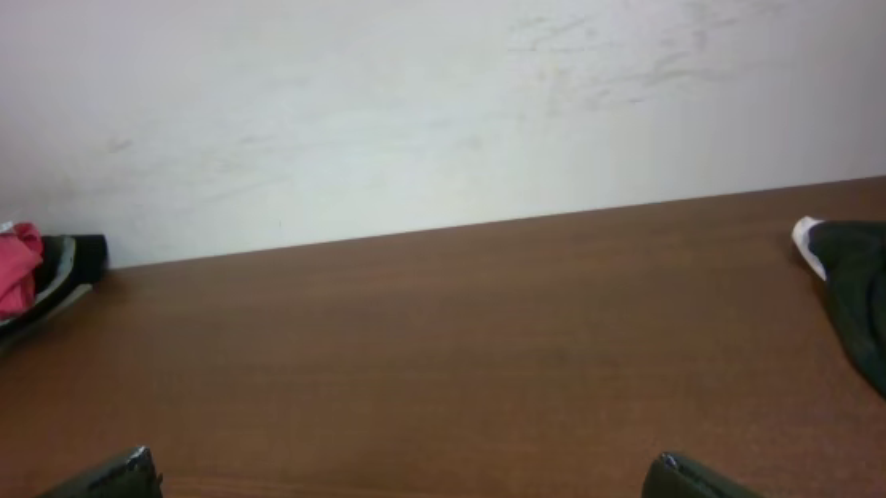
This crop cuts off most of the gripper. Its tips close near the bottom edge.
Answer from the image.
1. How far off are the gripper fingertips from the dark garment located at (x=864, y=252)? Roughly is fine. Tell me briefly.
Approximately 17 in.
